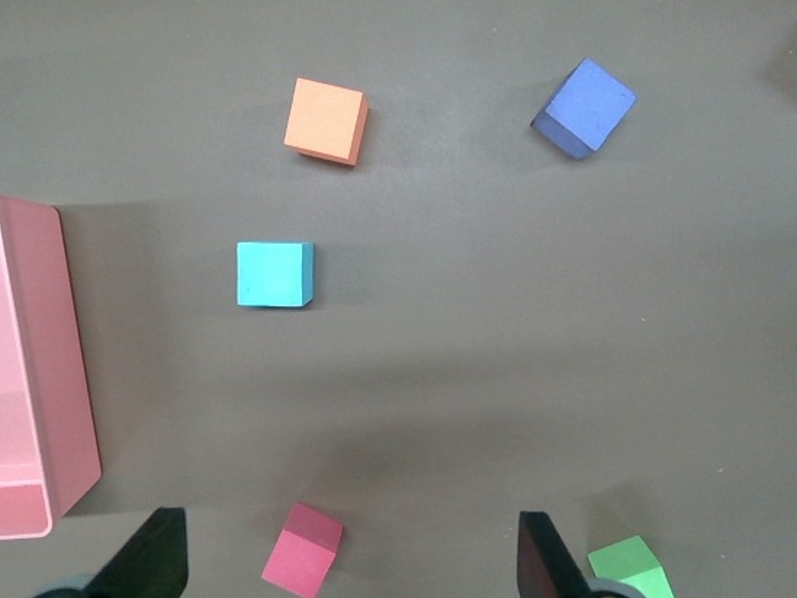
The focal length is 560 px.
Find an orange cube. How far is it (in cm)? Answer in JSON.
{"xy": [325, 115], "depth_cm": 50.3}
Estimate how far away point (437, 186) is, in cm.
56.6
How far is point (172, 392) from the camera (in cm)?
60.2
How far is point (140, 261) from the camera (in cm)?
58.5
